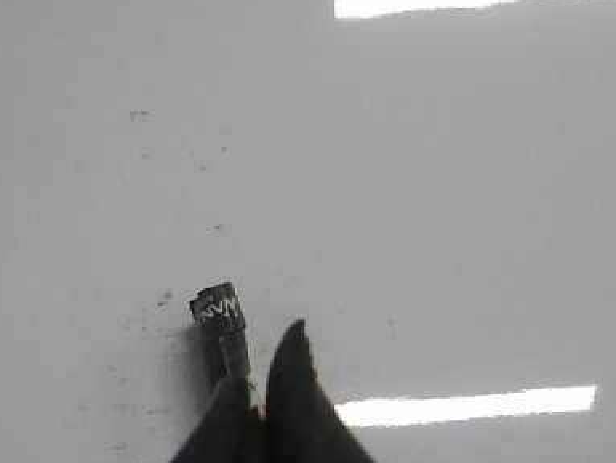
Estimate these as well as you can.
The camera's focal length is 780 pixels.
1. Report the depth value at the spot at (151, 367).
That's 34.2 centimetres.
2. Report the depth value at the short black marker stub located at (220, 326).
That's 31.9 centimetres.
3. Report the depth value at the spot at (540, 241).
That's 36.4 centimetres.
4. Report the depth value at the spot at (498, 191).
That's 37.0 centimetres.
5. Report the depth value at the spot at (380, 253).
That's 36.0 centimetres.
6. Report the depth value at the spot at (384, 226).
That's 36.4 centimetres.
